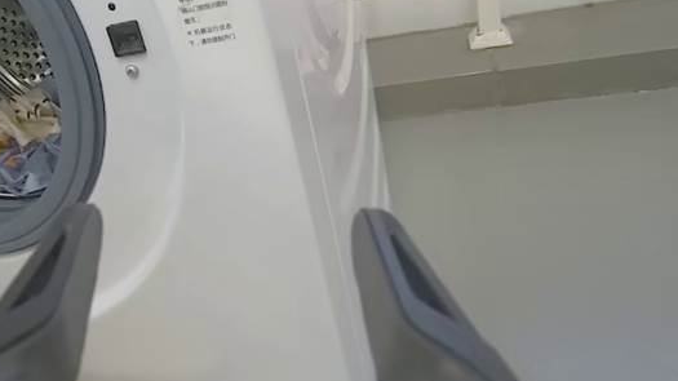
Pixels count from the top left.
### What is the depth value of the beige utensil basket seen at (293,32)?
I can't spot any beige utensil basket.

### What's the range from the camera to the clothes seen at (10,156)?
58.1 cm

